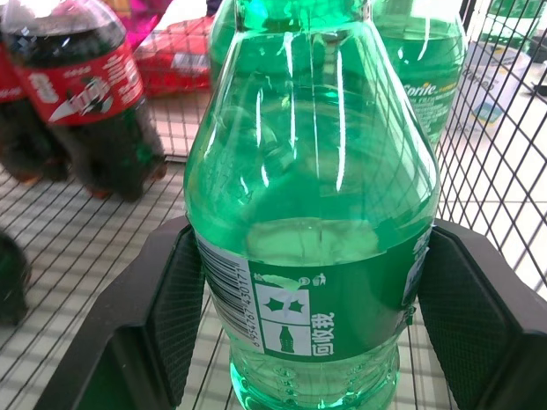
distance the spot at [161, 266] and the spot at [34, 195]
Measure in millimetres. Answer in JSON.
=> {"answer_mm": 281}
distance the spot at [348, 385] and the spot at [326, 54]
Measure in millimetres. Answer in JSON.
=> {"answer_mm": 84}
distance the spot at [166, 346] and the spot at [89, 9]
Measure in millimetres. Answer in JSON.
=> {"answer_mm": 214}
Which is closer to the camera if you compare the spot at [326, 54] and the spot at [89, 9]? Answer in JSON.
=> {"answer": "spot at [326, 54]"}
Figure out whether the spot at [348, 385] or the spot at [195, 188] is nearer the camera. Answer in JSON.
=> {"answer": "spot at [195, 188]"}
